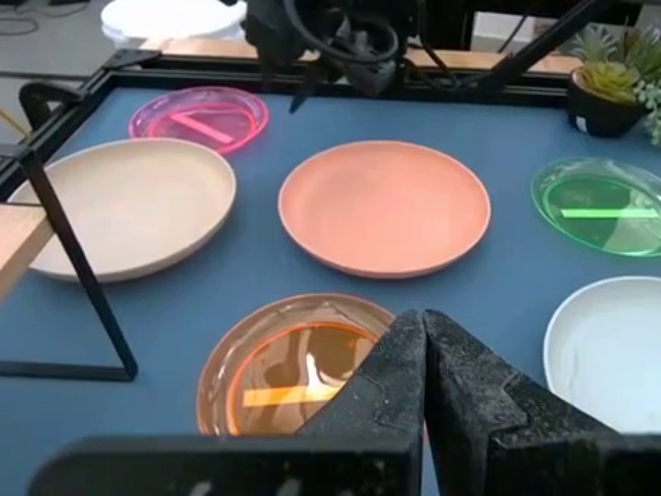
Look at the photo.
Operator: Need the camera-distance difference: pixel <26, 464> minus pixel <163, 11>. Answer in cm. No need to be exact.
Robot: -131 cm
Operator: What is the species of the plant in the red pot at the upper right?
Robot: The pot is black, not red.
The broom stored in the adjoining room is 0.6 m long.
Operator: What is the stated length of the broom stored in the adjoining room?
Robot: 0.6 m
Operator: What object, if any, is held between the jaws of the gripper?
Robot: Nothing; the jaws appear empty.
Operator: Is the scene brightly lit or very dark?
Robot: It is brightly lit.
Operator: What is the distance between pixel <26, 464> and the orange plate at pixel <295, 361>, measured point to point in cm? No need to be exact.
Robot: 17 cm
